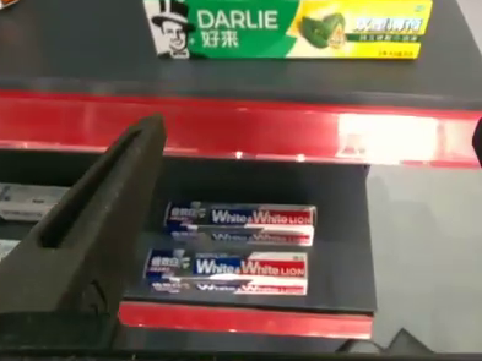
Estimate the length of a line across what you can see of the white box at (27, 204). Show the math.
Actual size ≈ 5.9 cm
Edge pixels: (27, 220), (29, 184)
Size in the image = sqrt((29 - 27)^2 + (220 - 184)^2) = 36 px
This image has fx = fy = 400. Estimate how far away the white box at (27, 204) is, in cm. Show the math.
Distance from the camera = focal length * actual size / size in the image = 400 * 5.9 / 36 = 65.6 cm
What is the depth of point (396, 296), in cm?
103.1
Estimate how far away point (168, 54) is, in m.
0.283
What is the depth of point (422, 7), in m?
0.260
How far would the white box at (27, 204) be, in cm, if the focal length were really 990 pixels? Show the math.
Distance from the camera = focal length * actual size / size in the image = 990 * 5.9 / 36 = 162.2 cm
